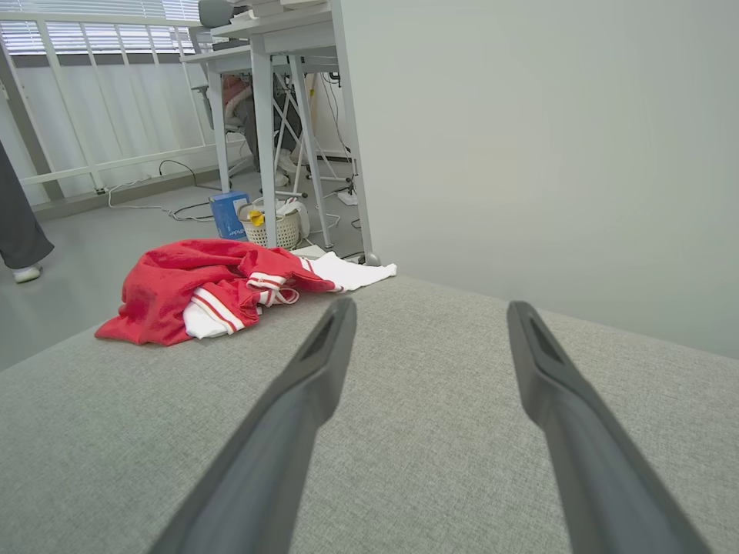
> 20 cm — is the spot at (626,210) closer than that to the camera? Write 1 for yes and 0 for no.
0
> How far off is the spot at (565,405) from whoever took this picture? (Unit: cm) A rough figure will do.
Somewhere near 7 cm.
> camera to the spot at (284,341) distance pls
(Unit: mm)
It's about 362 mm away.
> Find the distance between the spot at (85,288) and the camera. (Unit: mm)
1702 mm or so.
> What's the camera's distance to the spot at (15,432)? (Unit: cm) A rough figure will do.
It's about 33 cm away.
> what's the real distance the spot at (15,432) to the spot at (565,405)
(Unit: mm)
Looks like 426 mm.
